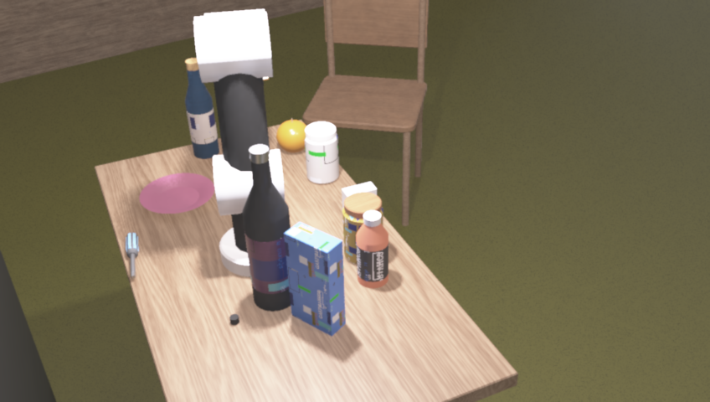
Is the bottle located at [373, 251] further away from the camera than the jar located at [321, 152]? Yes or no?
no
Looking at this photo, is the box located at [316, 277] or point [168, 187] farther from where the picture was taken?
Looks like point [168, 187].
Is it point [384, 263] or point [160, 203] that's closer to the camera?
Point [384, 263] is closer.
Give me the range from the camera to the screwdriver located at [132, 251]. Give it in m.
About 1.39 metres.
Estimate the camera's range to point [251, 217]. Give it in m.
I'd estimate 1.17 metres.
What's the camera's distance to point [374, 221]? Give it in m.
Approximately 1.25 metres.
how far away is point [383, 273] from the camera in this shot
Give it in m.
That's 1.30 metres.
